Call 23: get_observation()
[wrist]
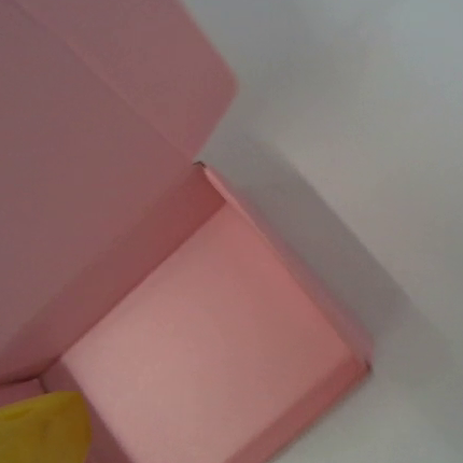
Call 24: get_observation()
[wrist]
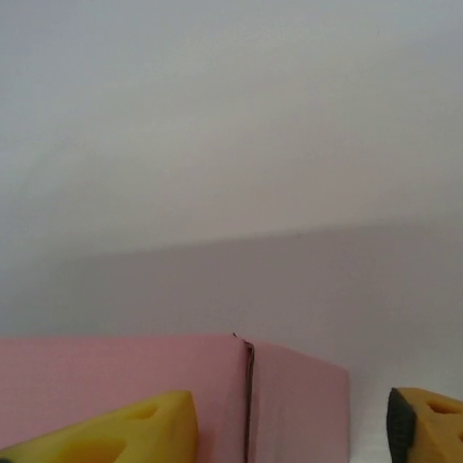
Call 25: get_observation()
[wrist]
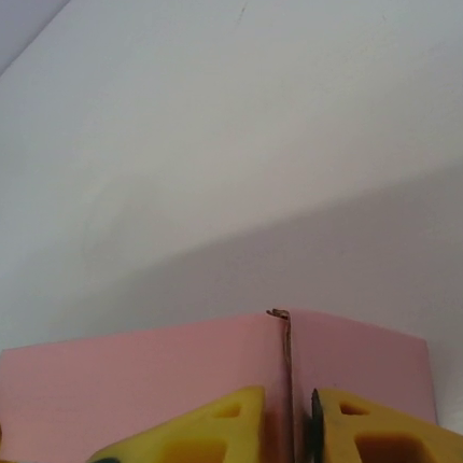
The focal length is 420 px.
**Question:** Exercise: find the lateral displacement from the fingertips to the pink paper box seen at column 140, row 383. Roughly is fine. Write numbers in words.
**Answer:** Left: four centimetres

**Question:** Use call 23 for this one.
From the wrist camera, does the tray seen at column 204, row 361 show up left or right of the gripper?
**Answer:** Left

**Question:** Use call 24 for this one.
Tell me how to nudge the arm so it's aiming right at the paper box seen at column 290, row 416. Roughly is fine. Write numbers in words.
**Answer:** Left: zero centimetres, down: two centimetres

